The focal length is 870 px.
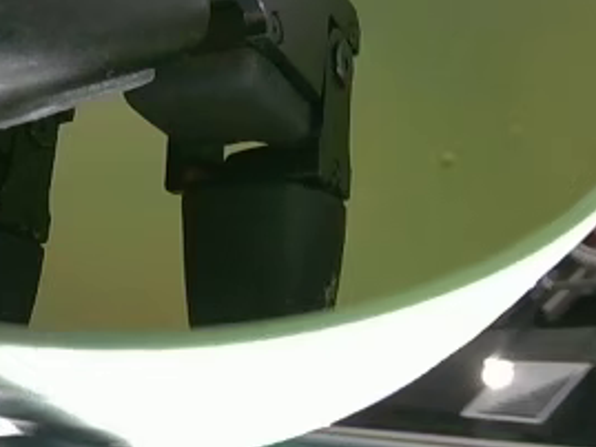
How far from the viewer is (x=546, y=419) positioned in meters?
3.428

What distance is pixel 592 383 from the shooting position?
3488 mm

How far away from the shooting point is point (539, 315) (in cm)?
418.4

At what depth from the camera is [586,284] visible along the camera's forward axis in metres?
4.153
